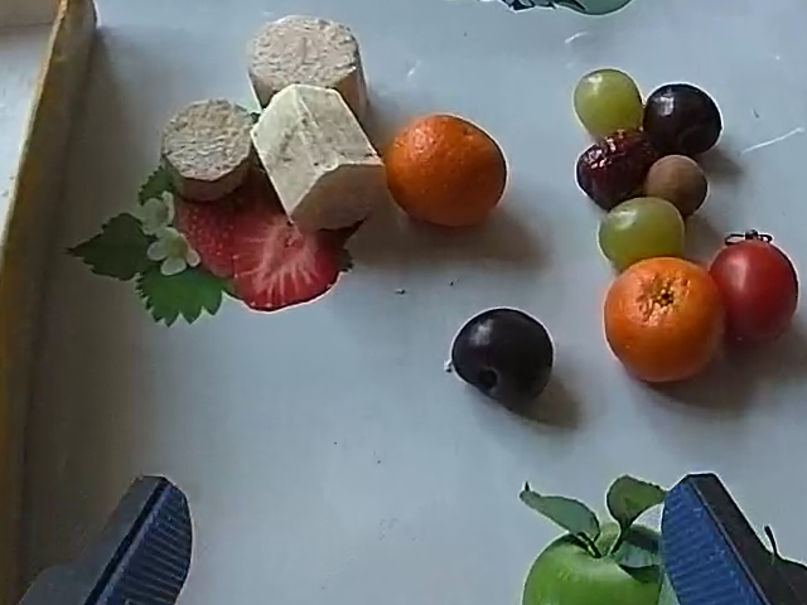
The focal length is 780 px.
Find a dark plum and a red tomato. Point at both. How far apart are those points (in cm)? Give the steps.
Dark plum: at (502, 357), depth ≈ 20.6 cm
Red tomato: at (754, 288), depth ≈ 21.7 cm
Gap in the image plane ≈ 8.0 cm
Depth gap = 21.7 − 20.6 = 1.1 cm
Straight-line distance = √(gap in the image plane² + depth gap²) = √(8.0² + 1.1²) = 8.1 cm
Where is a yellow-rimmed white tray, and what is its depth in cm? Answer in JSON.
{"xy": [6, 262], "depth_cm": 17.9}
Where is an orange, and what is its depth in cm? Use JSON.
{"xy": [662, 315], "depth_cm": 20.7}
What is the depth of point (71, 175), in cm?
23.9
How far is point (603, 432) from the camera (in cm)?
21.4
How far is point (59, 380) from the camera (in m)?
0.21
